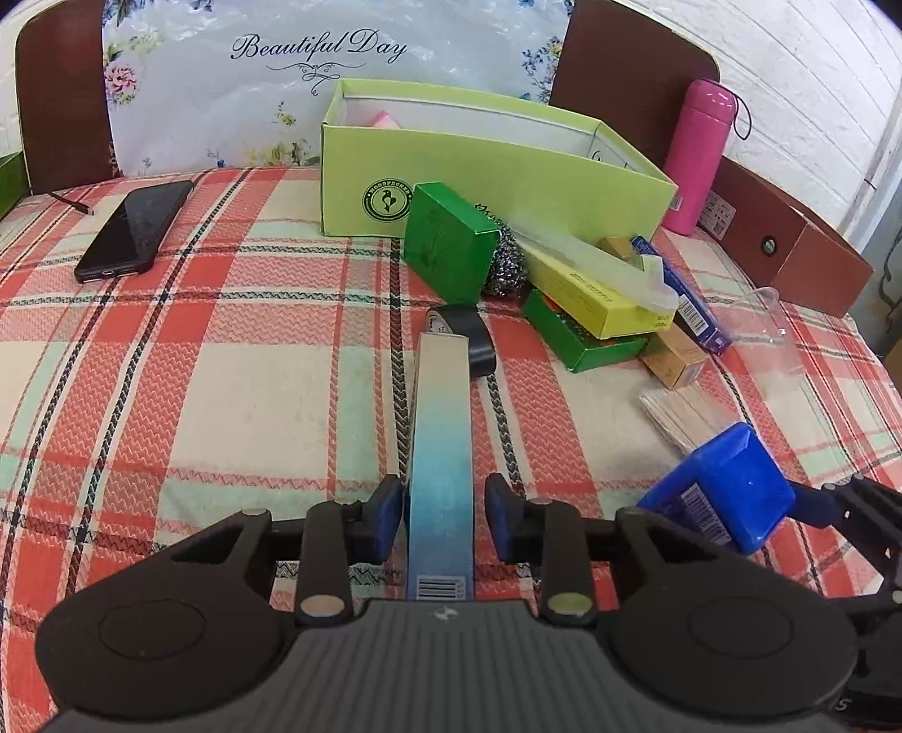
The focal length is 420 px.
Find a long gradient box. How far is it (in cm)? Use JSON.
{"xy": [440, 446], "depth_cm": 14.9}
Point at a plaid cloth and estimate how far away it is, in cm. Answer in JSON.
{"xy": [237, 361], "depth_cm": 20.6}
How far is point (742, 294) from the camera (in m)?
0.37
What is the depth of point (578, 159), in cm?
26.0
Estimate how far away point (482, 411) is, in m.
0.21
